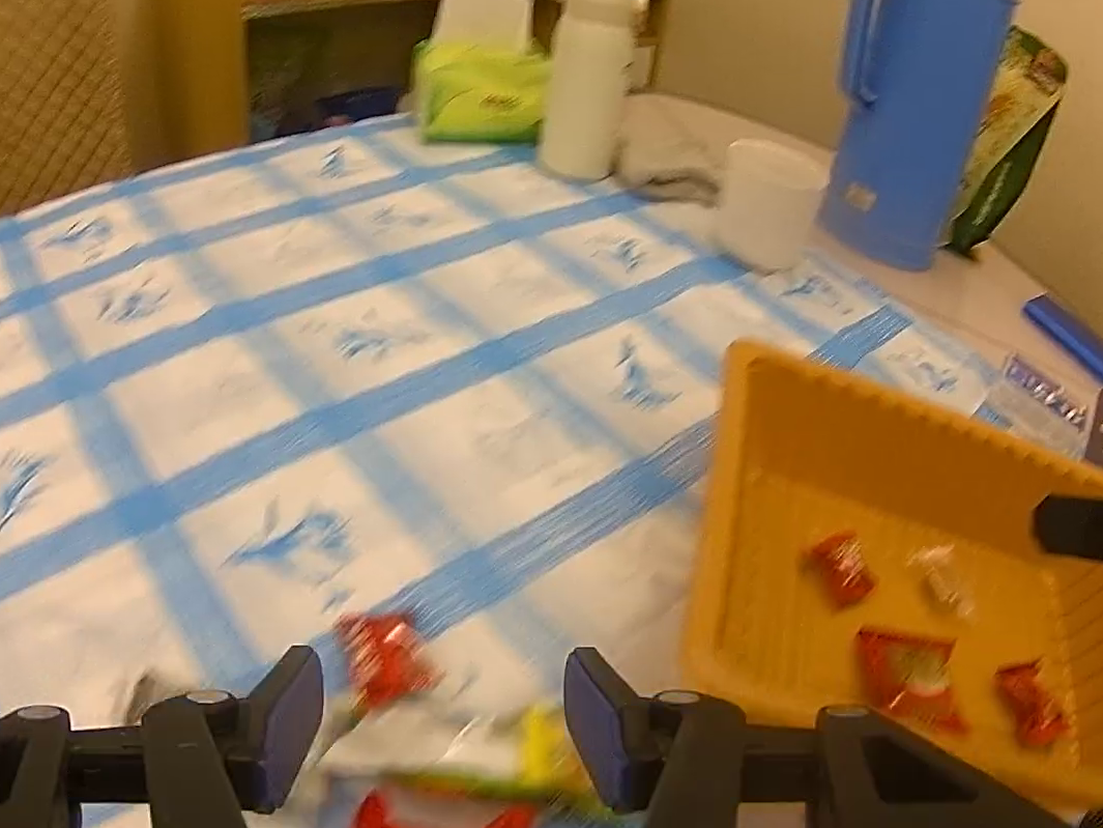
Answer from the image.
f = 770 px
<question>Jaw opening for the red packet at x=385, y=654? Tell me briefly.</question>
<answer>The estimated width of the red packet at x=385, y=654 is 2.9 centimeters.</answer>
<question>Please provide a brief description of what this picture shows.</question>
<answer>A gripper is positioned above a table with a checked cloth, with wrapped items in and beside an orange bin and several containers in the background.</answer>
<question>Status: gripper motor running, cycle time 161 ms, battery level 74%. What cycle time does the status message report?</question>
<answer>161 ms</answer>
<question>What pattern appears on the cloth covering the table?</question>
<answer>The cloth has crossing blue bands on a white background, with small blue motifs in the squares.</answer>
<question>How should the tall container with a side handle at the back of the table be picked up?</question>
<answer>Hold it upright by its handle.</answer>
